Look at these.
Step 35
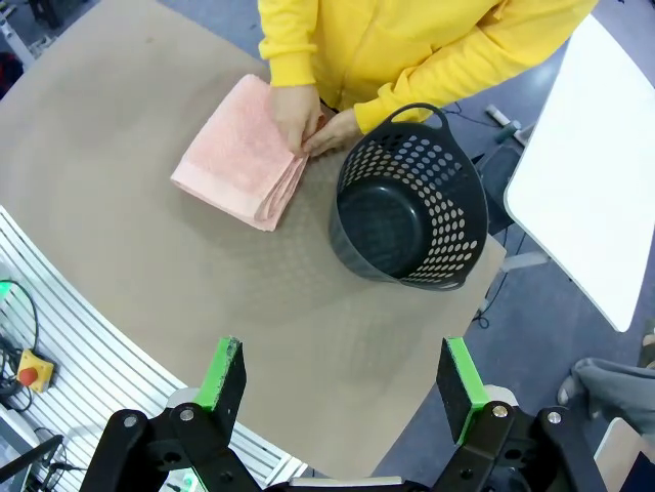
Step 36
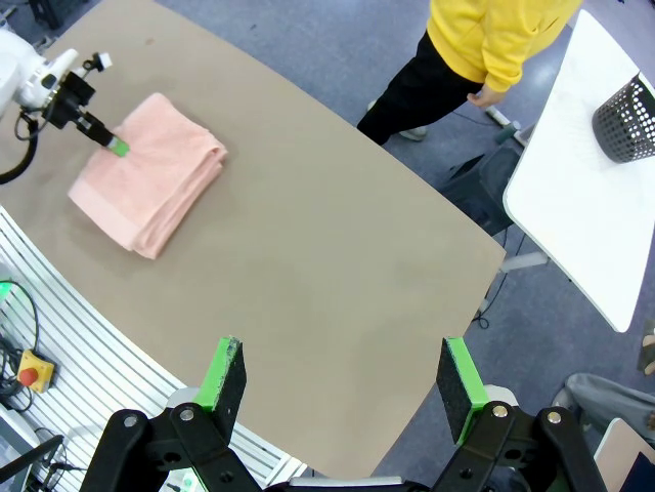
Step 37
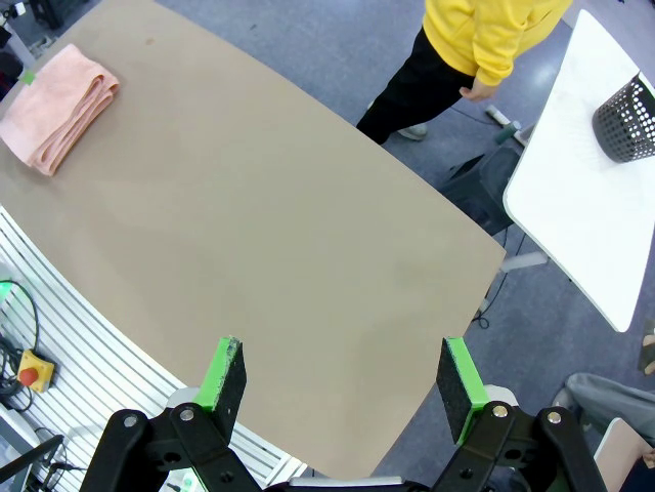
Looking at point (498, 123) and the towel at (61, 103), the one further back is point (498, 123).
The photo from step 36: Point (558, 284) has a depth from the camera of 1.811m.
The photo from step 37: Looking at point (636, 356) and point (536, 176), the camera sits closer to point (536, 176).
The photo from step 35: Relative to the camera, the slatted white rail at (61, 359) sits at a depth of 0.686m.
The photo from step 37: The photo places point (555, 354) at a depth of 1.748m.
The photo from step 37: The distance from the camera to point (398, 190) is 0.733m.
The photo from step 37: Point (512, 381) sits 1.674m from the camera.
